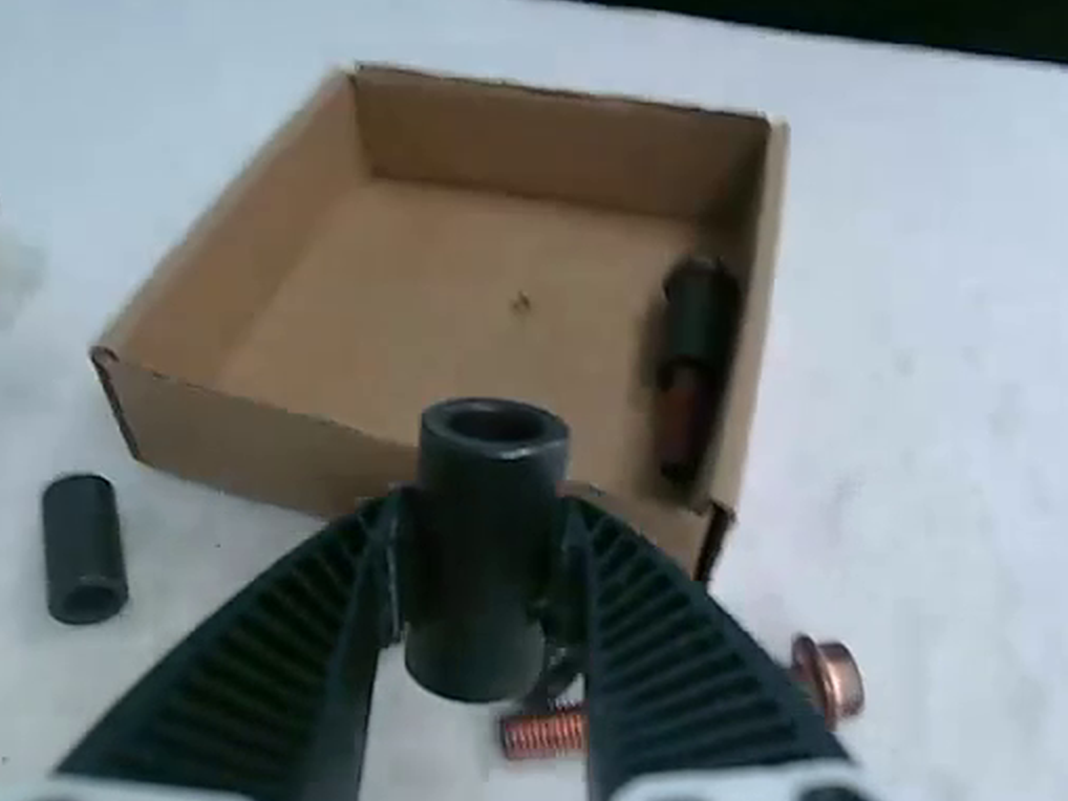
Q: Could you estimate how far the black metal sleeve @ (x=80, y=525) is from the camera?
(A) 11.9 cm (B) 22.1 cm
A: B
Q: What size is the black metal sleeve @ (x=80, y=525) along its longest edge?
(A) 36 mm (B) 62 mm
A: A
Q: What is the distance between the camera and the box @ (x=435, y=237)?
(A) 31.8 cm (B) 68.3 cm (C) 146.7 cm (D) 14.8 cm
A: A
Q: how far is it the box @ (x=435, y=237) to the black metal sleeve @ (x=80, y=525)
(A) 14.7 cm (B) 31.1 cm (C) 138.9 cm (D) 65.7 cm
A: A
